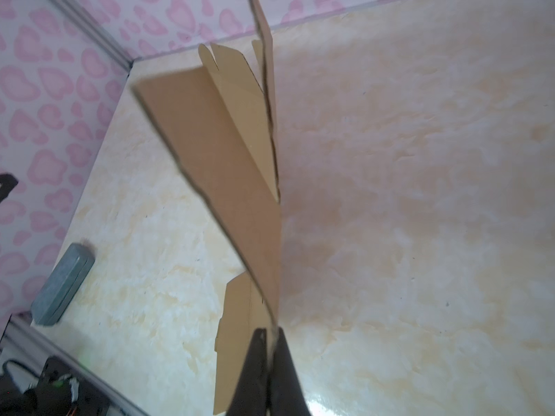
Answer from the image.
Query: Which one is more distant from the lens: the point at [39, 392] or the point at [412, 340]? Return JSON.
Result: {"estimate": "point at [39, 392]"}
Query: Estimate depth: the point at [459, 176]. Measure in m. Return JSON.
Result: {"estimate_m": 0.304}
Query: Give an estimate of the distance between the point at [97, 111] and the point at [412, 340]. Measure in m. Return JSON.
Result: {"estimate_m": 0.908}
Query: Is the point at [97, 111] out past 1 m from the camera? Return JSON.
Result: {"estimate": false}
Query: Tell me: the point at [62, 33] or the point at [497, 299], which is nearer the camera? Return JSON.
Result: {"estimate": "point at [497, 299]"}
Query: Is the point at [111, 296] less than 0.6 m away from where the picture was taken? Return JSON.
Result: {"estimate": true}
Query: Kindly provide the distance between the point at [497, 299] and the point at [62, 33]. Measure in m. Return JSON.
Result: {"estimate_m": 1.003}
